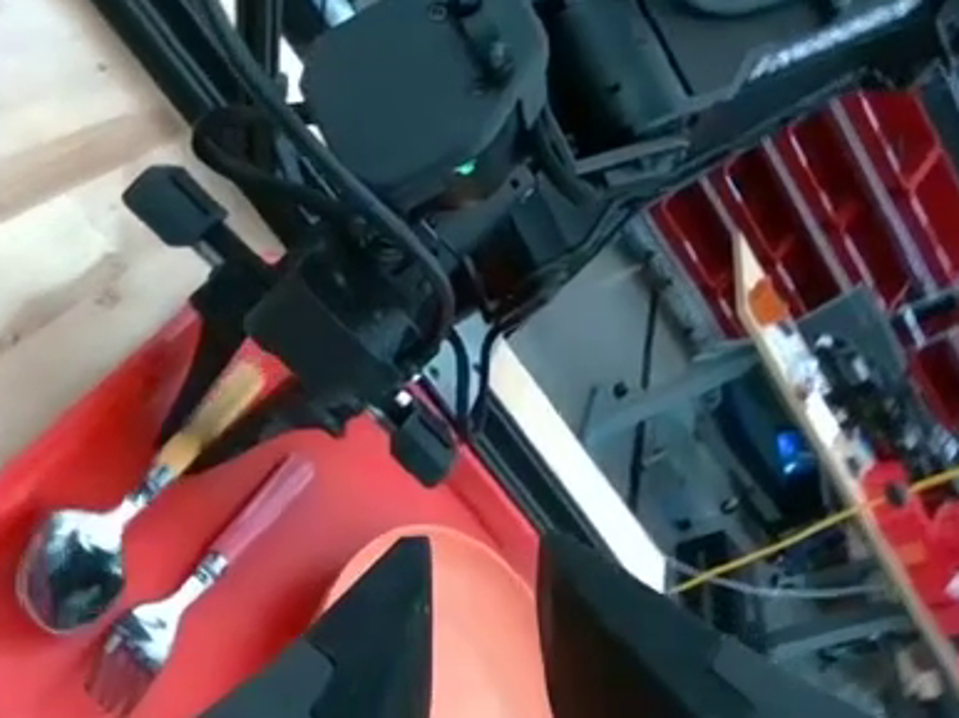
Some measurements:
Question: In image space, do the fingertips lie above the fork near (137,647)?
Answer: yes

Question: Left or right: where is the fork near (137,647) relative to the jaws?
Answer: left

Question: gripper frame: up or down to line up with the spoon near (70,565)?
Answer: down

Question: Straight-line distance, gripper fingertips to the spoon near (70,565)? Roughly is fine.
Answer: approx. 23 cm

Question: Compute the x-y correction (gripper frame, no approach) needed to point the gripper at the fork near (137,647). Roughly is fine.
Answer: 11 cm to the left, 13 cm down

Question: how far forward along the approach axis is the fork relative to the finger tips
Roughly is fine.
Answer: approx. 16 cm

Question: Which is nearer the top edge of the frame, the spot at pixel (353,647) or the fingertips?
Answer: the fingertips

